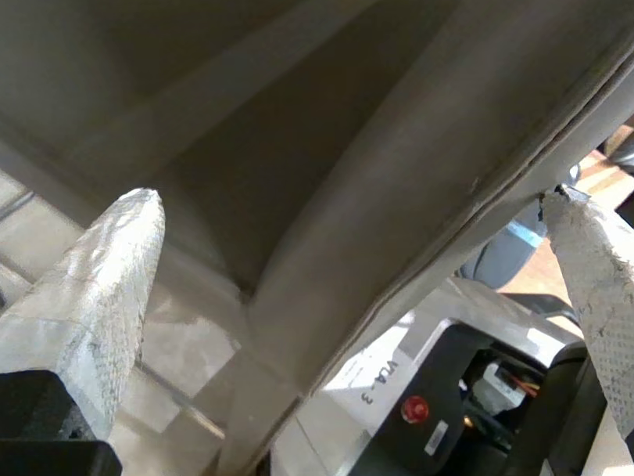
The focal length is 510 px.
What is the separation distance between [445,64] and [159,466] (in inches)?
27.50

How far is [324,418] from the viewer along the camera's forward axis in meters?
0.509

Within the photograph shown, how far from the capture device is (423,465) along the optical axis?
0.518m

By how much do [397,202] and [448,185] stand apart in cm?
1.9

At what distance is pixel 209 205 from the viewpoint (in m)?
0.258

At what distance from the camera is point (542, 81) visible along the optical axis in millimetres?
116

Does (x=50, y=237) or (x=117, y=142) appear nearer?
(x=117, y=142)

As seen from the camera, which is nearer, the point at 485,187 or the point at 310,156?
the point at 485,187

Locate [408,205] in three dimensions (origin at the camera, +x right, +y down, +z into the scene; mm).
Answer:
(27, -10, 153)

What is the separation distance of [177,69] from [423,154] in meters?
0.204

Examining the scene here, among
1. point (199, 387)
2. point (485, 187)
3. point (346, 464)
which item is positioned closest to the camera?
point (485, 187)

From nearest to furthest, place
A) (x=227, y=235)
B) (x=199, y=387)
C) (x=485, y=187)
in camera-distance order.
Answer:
(x=485, y=187) → (x=227, y=235) → (x=199, y=387)

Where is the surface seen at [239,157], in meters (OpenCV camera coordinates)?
(-0.042, -0.044, 0.276)

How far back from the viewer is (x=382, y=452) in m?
0.510

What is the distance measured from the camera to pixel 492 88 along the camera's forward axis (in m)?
0.125

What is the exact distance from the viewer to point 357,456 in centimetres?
50.2

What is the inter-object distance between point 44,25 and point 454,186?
0.878 ft

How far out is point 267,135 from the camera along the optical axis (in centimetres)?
28.8

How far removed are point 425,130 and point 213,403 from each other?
0.688 metres

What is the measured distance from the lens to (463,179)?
136mm

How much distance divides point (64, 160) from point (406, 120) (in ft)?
0.598

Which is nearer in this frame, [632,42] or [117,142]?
[632,42]

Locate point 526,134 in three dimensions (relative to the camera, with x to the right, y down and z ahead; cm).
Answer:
(5.0, -2.5, 12.2)
